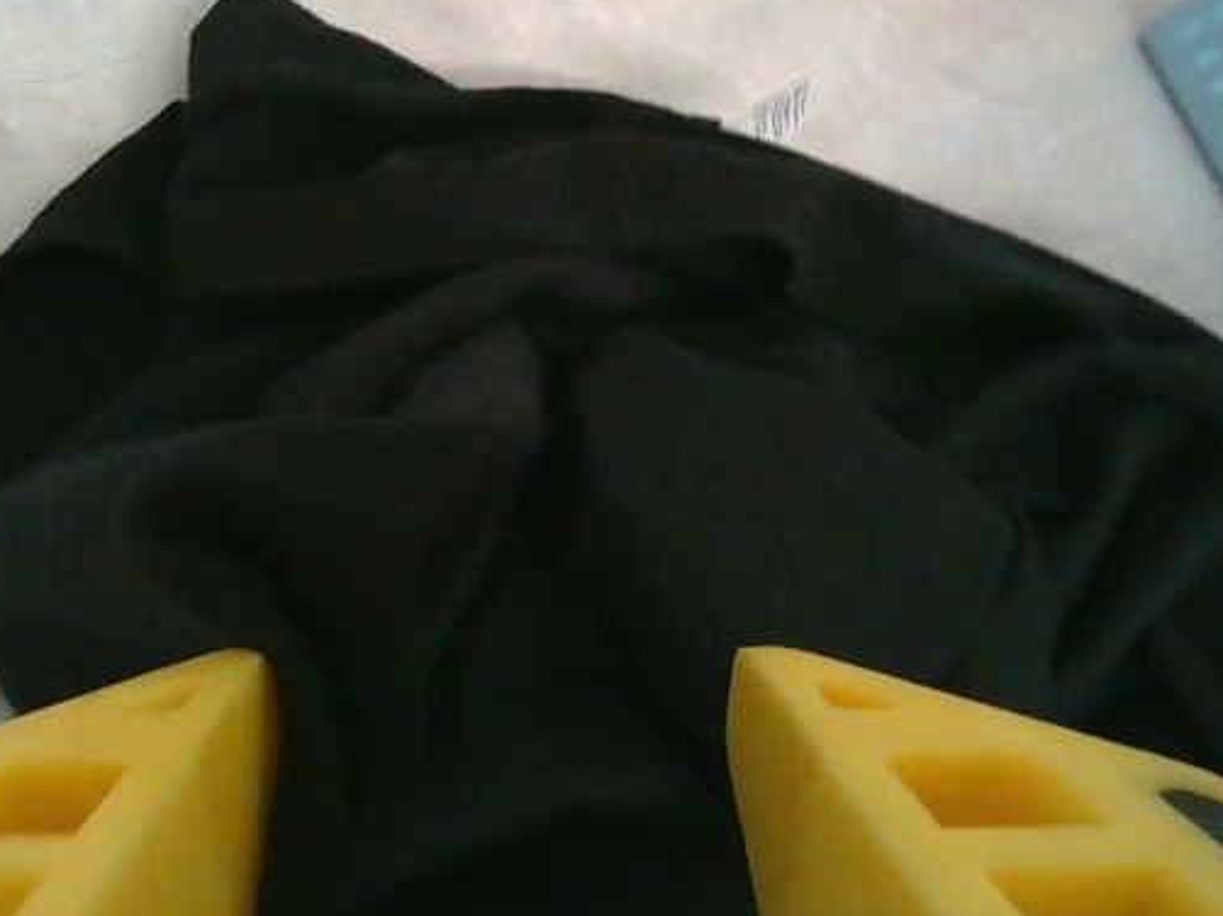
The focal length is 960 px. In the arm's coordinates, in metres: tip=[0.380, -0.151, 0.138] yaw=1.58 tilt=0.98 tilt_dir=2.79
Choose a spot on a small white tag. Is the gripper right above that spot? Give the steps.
Small white tag: at (780, 110)
Spot straight below the gripper: (232, 743)
Offset right in the image: about 0.162 m
Offset up in the image: about 0.201 m
Image right, in the arm's axes = (cos(yaw), sin(yaw)) = (cos(1.58), sin(1.58)) = (-0.009, 1.000)
Image up, in the arm's axes = (-sin(yaw), cos(yaw)) = (-1.000, -0.009)
Move = offset right * image right + offset up * image up = 0.162 * (-0.009, 1.000) + 0.201 * (-1.000, -0.009) = (-0.202, 0.160) m
New position = tip + move = (0.380, -0.151) + (-0.202, 0.160) = (0.178, 0.009) m
Length of the move = sqrt((-0.202)^2 + 0.160^2) = 0.258 m
Lined up (within 0.02 m)? 0.258 >= 0.02, so no
